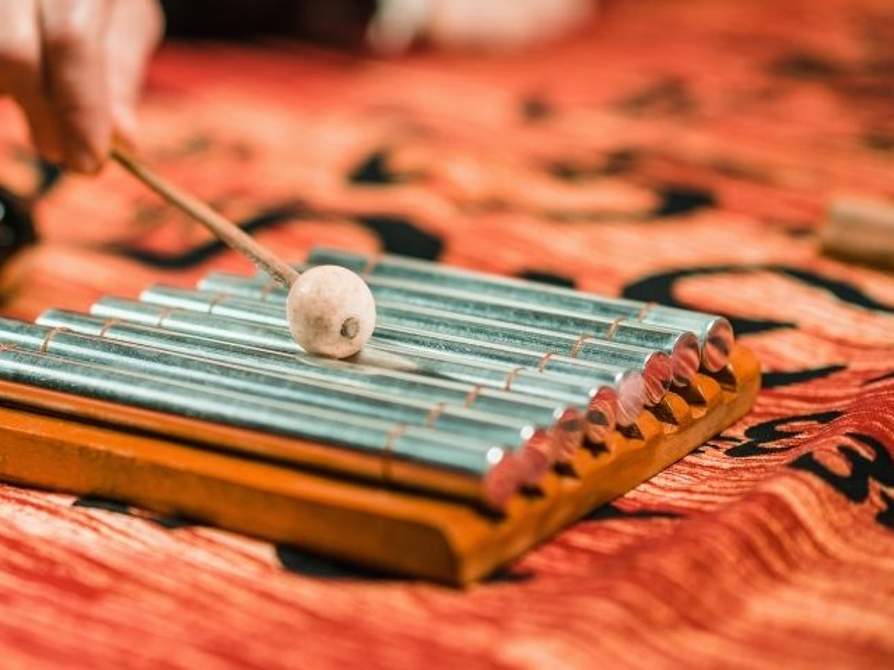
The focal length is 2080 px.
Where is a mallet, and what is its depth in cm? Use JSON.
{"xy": [311, 293], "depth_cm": 59.0}
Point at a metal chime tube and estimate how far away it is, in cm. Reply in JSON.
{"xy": [223, 420], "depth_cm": 56.9}
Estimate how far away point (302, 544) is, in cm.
55.3
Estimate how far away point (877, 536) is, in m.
0.573
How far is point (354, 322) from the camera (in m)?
0.595
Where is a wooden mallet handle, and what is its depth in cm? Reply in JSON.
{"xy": [207, 218], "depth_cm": 67.8}
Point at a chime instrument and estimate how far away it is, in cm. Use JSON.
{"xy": [337, 431], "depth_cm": 55.4}
